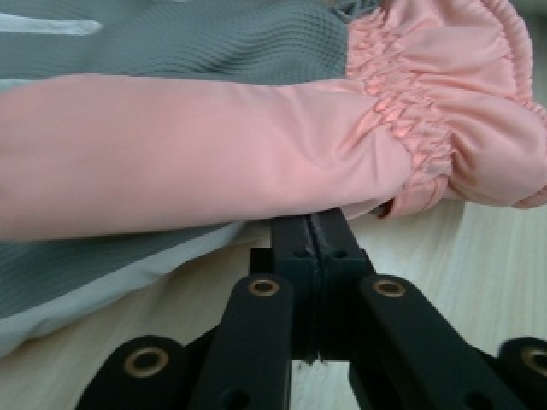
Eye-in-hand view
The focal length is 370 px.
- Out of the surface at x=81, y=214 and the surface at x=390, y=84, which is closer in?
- the surface at x=81, y=214
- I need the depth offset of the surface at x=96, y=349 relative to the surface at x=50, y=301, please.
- 1.2 inches
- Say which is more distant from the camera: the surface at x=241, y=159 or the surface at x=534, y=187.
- the surface at x=534, y=187
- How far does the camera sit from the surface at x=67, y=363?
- 3.9 inches
